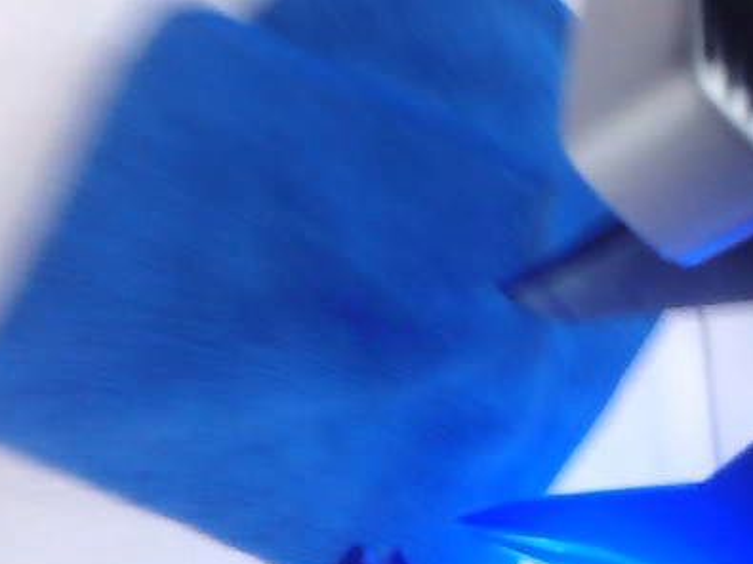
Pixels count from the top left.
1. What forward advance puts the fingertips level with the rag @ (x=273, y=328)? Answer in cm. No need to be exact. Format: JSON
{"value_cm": 11}
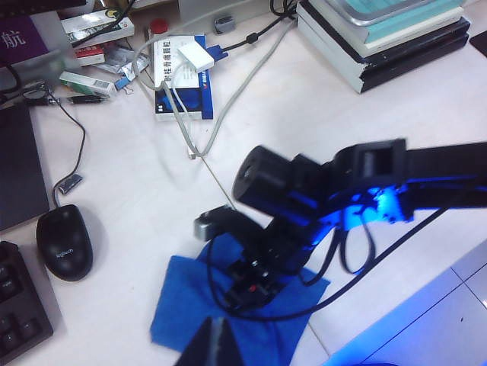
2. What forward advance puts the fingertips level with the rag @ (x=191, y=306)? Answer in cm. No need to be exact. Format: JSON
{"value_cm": 24}
